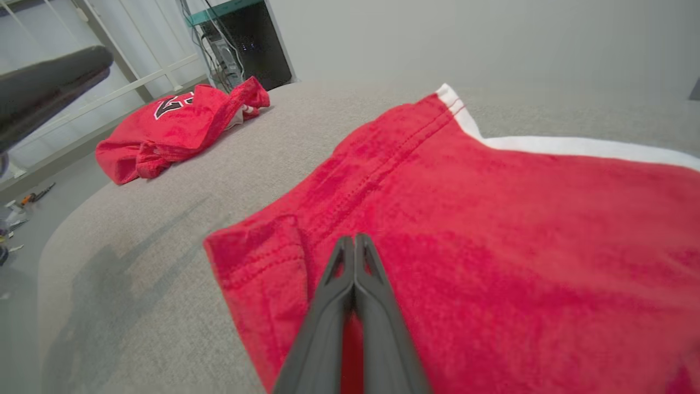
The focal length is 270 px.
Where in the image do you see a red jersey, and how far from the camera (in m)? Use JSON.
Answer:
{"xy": [164, 131], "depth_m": 0.342}

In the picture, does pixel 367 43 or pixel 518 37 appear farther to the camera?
pixel 367 43

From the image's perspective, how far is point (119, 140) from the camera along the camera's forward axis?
1.089 feet

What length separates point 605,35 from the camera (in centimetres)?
38.9

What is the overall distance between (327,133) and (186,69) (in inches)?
83.46

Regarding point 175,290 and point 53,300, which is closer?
point 175,290

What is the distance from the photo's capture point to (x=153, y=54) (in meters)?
1.67

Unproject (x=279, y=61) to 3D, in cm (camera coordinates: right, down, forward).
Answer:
(-42.0, -93.2, 159.2)

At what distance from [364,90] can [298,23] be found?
1.968 ft

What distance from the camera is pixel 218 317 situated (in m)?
0.14

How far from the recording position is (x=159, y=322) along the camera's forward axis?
0.16 meters

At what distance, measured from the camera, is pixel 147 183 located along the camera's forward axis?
310 mm

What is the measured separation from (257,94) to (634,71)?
56.9 centimetres

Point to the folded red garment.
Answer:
(492, 236)

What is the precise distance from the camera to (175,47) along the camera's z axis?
1.74 metres

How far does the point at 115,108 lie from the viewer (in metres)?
1.64

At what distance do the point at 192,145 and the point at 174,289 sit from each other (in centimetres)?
21.0

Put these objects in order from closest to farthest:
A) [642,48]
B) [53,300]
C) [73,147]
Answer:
[53,300] → [642,48] → [73,147]

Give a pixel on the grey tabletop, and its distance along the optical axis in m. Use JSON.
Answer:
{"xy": [137, 247], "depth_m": 0.221}

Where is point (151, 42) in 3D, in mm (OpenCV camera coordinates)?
(-1252, -1104, 1645)
